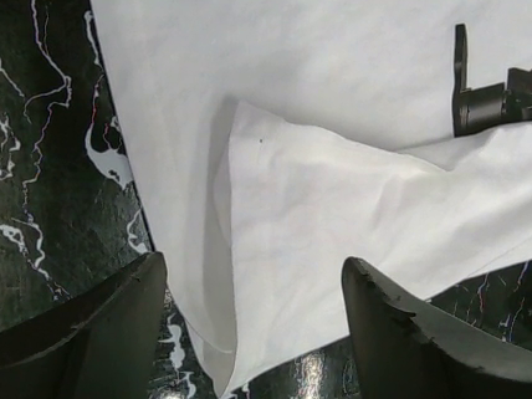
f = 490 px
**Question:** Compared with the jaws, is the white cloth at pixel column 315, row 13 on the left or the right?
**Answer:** Right.

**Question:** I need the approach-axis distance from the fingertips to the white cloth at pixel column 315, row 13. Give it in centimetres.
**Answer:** Approx. 15.4 centimetres.

